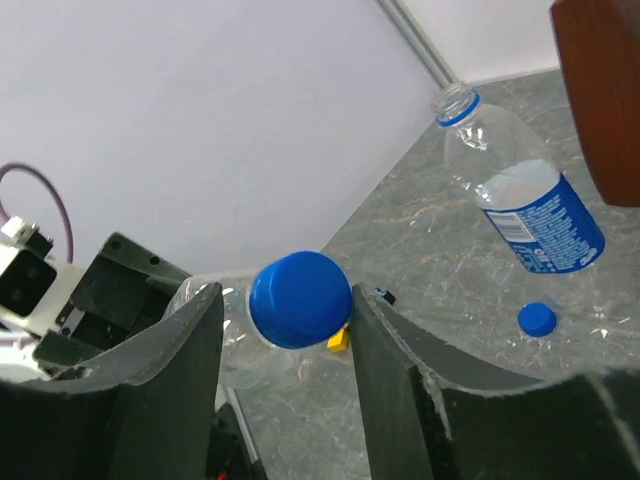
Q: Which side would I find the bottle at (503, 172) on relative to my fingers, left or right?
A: Right.
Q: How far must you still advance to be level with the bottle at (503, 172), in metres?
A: Approx. 0.140 m.
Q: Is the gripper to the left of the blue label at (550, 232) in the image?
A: Yes.
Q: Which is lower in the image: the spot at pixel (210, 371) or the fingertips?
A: The spot at pixel (210, 371).
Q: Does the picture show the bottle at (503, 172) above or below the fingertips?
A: Above.
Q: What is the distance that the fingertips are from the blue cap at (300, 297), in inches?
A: Approx. 0.8 in.
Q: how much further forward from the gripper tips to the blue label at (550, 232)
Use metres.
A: Approx. 0.118 m.
